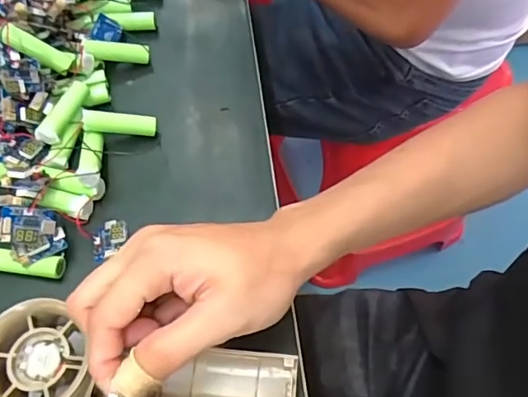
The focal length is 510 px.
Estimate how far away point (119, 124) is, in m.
0.354
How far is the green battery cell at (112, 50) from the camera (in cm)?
38.8
